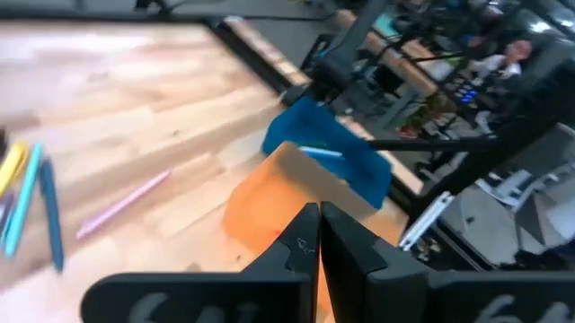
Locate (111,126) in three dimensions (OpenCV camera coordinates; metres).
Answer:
(-0.266, -0.055, 0.430)

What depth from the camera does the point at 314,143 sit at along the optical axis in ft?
2.216

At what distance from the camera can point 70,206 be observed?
0.333 meters

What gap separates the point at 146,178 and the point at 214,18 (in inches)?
22.72

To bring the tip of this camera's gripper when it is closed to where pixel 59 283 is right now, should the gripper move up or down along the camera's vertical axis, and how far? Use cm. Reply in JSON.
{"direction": "down", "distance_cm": 9.9}

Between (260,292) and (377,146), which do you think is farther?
(377,146)

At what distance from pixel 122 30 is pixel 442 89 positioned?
175.2 centimetres

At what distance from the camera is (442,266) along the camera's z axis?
0.663 m

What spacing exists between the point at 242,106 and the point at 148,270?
0.393 metres

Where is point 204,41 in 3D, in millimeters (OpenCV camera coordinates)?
(-216, -309, 729)

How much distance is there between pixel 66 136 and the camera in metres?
0.384

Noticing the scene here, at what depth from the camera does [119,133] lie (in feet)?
1.412

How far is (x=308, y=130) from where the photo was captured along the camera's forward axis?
697 millimetres

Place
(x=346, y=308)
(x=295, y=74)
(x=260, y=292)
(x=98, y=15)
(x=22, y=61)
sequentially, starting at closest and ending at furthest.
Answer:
(x=260, y=292)
(x=346, y=308)
(x=22, y=61)
(x=98, y=15)
(x=295, y=74)

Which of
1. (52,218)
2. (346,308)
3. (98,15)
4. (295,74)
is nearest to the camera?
(346,308)

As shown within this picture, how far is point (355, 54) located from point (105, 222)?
1.817ft

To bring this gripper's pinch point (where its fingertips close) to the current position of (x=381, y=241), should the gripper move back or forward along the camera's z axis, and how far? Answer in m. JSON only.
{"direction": "back", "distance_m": 0.037}

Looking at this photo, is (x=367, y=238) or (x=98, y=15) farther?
(x=98, y=15)

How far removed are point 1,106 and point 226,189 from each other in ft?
1.003

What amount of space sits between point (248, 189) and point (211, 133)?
0.132 metres

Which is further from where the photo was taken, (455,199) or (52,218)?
(455,199)

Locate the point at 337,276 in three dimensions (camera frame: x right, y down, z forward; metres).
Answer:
(0.013, 0.031, 0.079)

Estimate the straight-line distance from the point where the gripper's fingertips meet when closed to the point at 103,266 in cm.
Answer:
30.7

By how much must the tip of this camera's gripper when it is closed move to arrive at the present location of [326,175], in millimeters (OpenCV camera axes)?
(54, 1, 401)

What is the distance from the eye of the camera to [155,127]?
1.547 ft

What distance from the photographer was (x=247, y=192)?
48.1 cm

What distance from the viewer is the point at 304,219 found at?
0.089 meters
